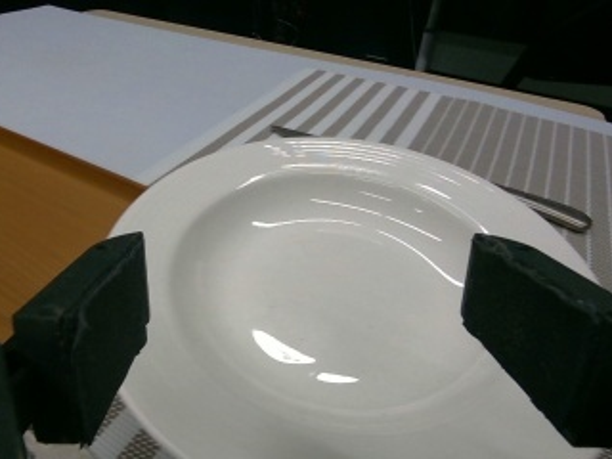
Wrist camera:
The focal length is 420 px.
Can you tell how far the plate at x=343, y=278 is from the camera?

approx. 21.2 centimetres

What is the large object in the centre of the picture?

It is a white plate.

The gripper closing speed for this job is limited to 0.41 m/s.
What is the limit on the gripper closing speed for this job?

0.41 m/s

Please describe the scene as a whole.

An empty, glossy white plate rests on a striped placemat, with a piece of metal cutlery partly hidden behind it. The dark jaws of a gripper appear on the left and right sides of the view. The table has white and orange-brown areas, and the background beyond it is dark.

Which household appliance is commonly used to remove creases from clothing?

An iron

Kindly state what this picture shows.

The picture shows a shiny white plate on a set table, viewed from between two dark gripper jaws.

